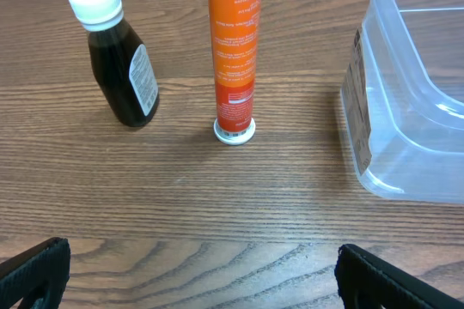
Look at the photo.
**Question:** How far apart are the jaw tips and the white cap seen at <99, 13>?
**Answer:** Roughly 15 centimeters.

**Question:** If the end effector travels 3.5 centimeters straight along where it's pointed, does it stop short of the orange tube seen at <234, 14>?
**Answer:** Yes.

**Question:** Tell me which way, left or right, the TCP should go for the orange tube seen at <234, 14>.
**Answer:** Right.

